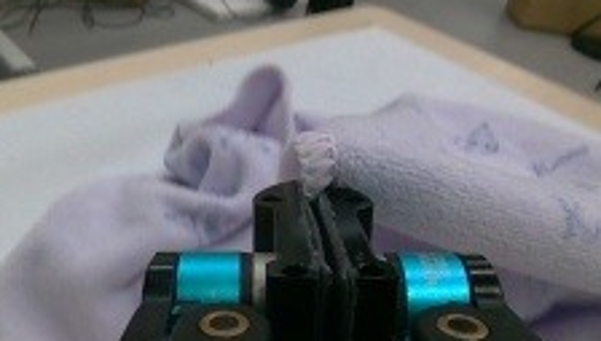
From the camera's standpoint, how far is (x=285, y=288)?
0.079 meters

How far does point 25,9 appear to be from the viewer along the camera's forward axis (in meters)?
2.012

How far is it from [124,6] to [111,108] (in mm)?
1979

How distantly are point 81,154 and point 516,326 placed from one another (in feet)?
0.950

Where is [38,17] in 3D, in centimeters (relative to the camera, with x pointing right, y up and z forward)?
(-91.0, 53.1, 197.9)

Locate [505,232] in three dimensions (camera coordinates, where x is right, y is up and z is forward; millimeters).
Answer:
(42, -13, 125)

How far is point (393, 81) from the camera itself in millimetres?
466

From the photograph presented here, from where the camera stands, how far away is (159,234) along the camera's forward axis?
0.700 ft

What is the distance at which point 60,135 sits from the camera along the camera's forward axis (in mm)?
331

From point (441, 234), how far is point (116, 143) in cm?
25.0

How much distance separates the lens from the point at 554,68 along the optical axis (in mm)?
2359

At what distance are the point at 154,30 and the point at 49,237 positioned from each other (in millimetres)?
1946

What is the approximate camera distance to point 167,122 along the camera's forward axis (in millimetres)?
363

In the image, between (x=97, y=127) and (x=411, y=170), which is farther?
(x=97, y=127)

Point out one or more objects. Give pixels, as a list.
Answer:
- cloth [551,216]

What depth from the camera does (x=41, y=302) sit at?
0.208 m

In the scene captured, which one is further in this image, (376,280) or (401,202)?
(401,202)

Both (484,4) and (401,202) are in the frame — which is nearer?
(401,202)
